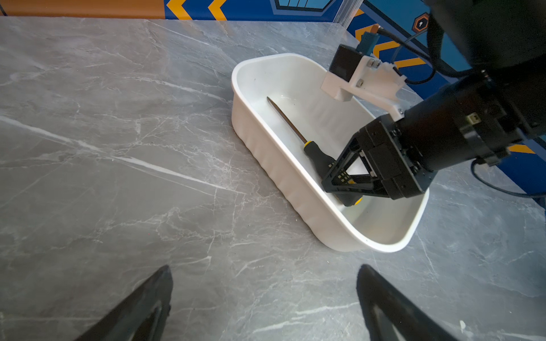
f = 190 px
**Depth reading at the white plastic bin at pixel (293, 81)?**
Approx. 30.9 cm

